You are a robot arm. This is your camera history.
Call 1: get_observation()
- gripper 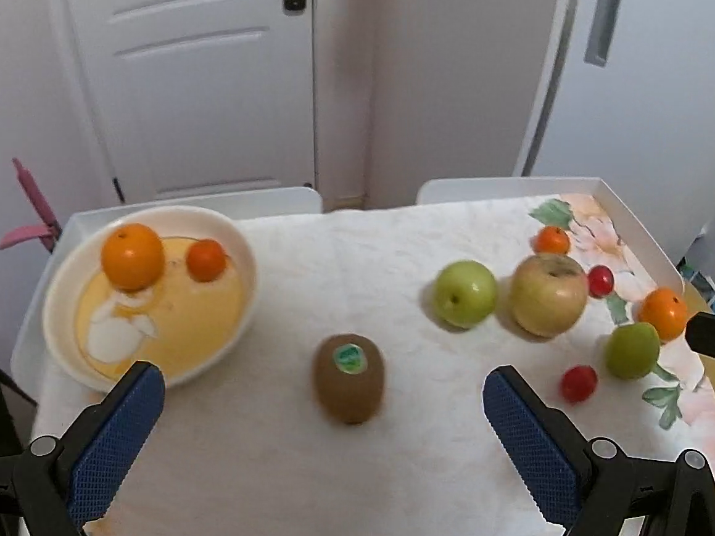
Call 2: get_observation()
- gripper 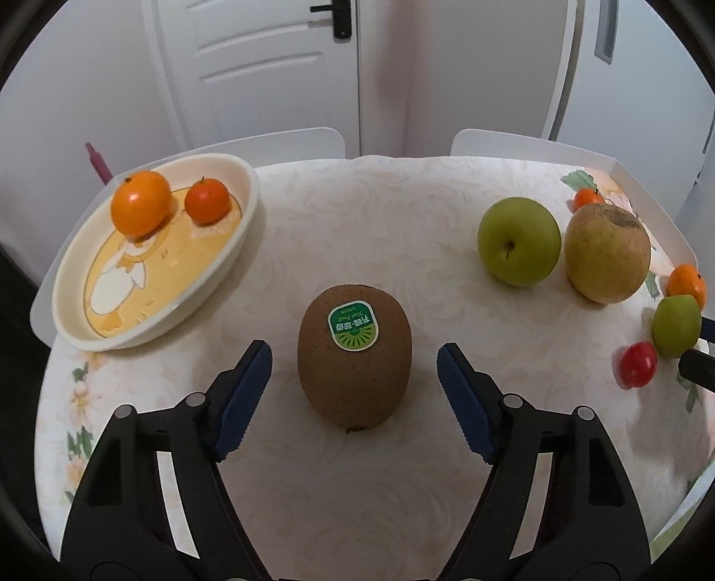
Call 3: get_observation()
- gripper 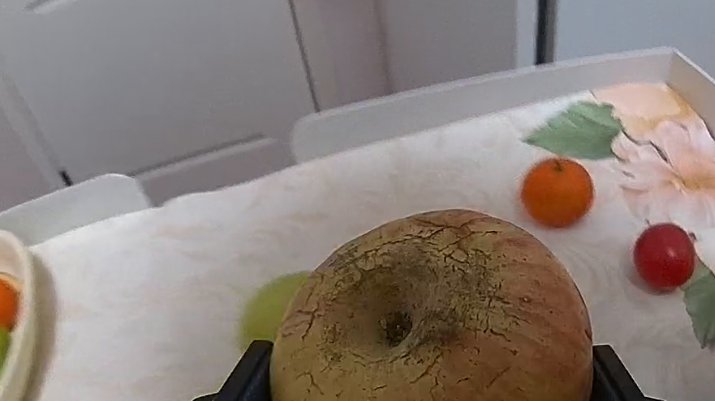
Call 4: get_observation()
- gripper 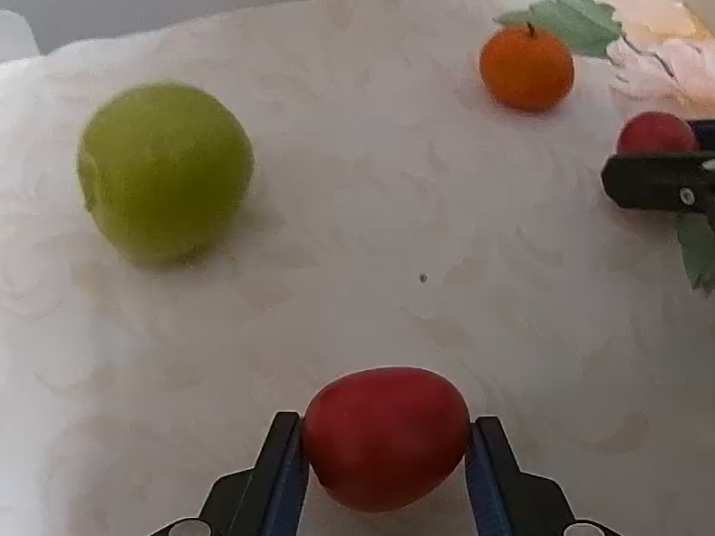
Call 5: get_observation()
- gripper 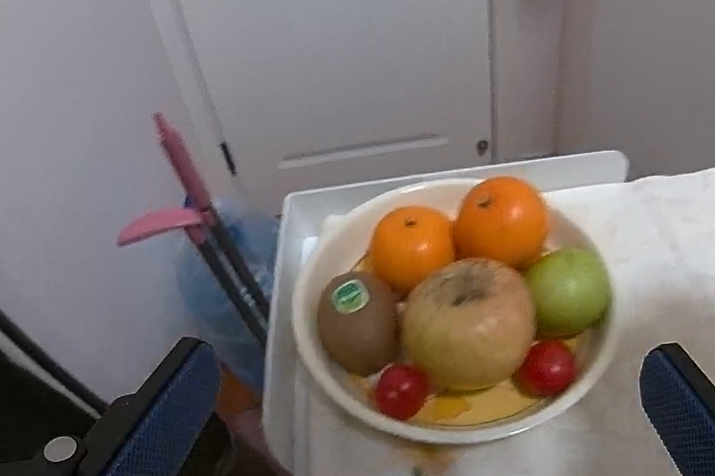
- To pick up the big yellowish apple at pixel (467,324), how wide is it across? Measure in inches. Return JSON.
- {"estimate_in": 2.8}
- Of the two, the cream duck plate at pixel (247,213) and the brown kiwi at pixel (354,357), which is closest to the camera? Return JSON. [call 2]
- {"estimate": "brown kiwi"}
